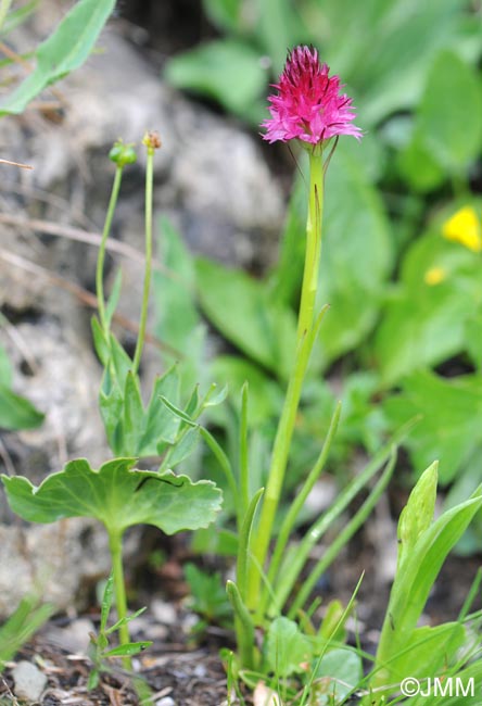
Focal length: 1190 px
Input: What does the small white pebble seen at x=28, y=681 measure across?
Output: 1.0 cm
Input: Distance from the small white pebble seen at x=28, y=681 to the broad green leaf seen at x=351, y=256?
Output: 23.8 cm
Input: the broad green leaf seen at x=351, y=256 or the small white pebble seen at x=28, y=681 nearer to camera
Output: the small white pebble
